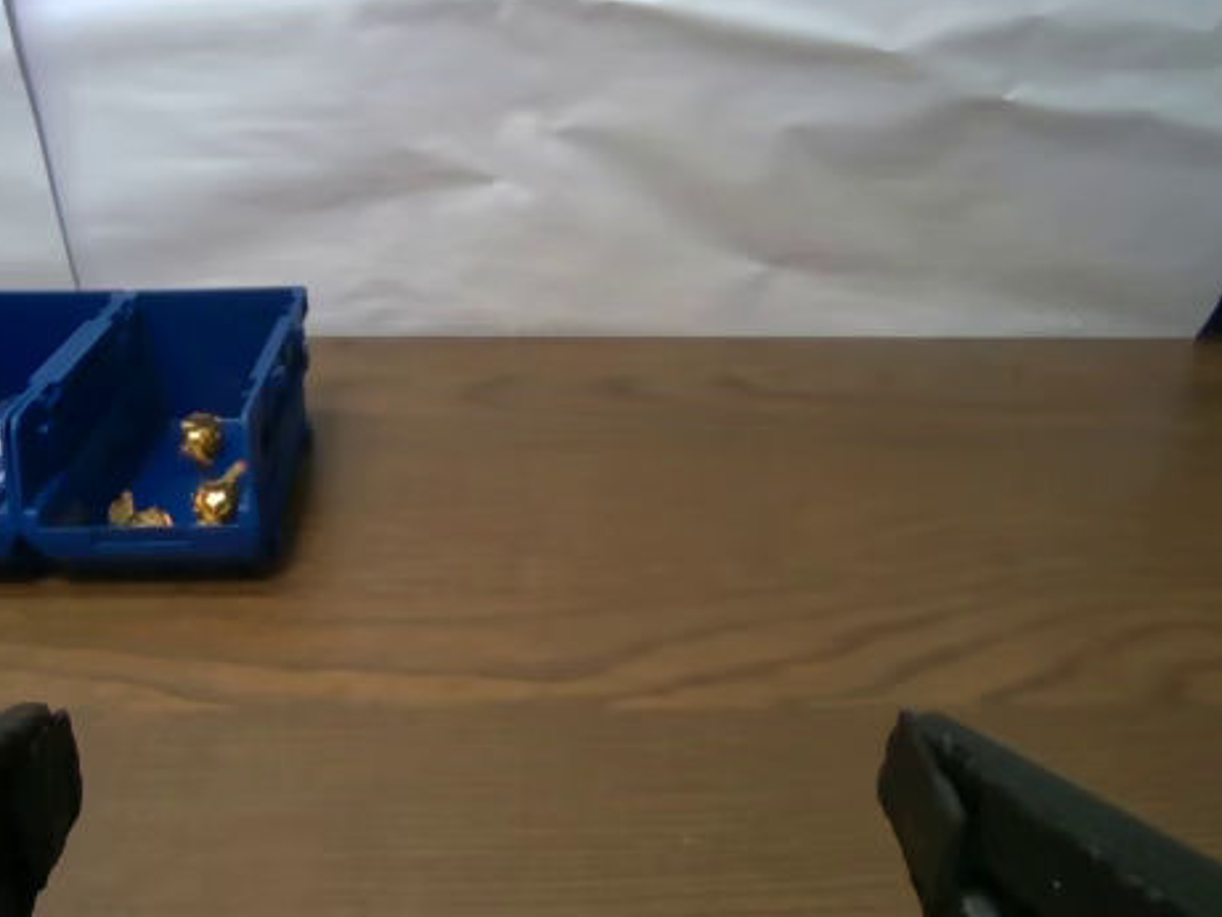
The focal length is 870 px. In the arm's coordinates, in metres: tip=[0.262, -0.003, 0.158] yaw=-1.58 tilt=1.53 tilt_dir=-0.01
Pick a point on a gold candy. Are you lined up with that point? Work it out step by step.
Gold candy: pixel (218, 491)
Going straight down, the gripper lands: below the picture
Error right in the picture ≈ -0.132 m
Error up in the picture ≈ 0.270 m
Picture right, in the arm's axes = (cos(yaw), sin(yaw)) = (cos(-1.58), sin(-1.58)) = (-0.009, -1.000)
Picture up, in the arm's axes = (-sin(yaw), cos(yaw)) = (1.000, -0.009)
Move = error right · picture right + error up · picture up = -0.132 · (-0.009, -1.000) + 0.270 · (1.000, -0.009) = (0.271, 0.130) m
New position = tip + move = (0.262, -0.003) + (0.271, 0.130) = (0.533, 0.127) m
Length of the move = √(0.271² + 0.130²) = 0.301 m
Lined up (within 0.02 m)? 0.301 ≥ 0.02, so no
